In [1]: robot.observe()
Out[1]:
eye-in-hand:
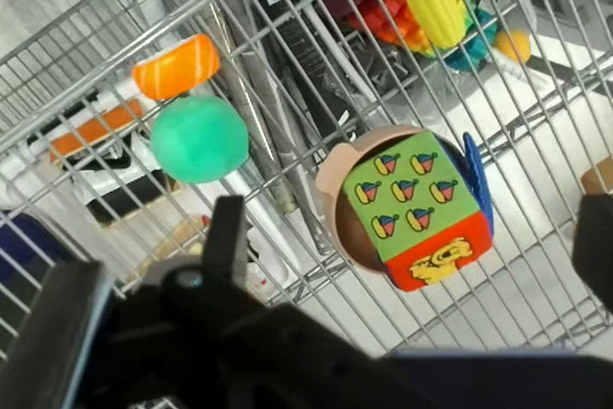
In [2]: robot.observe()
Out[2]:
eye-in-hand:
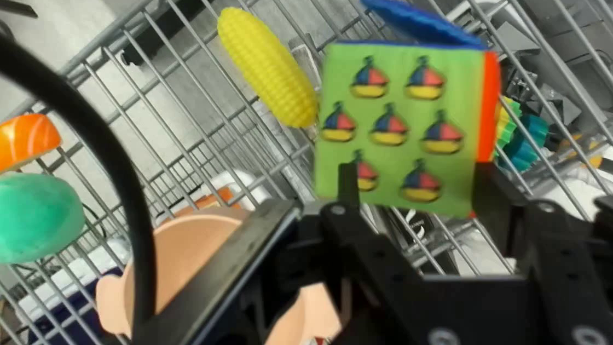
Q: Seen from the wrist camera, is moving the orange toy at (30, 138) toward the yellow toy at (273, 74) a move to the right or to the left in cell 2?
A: right
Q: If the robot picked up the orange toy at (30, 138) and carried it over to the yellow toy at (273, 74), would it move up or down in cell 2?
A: up
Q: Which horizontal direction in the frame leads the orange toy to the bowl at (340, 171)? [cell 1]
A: right
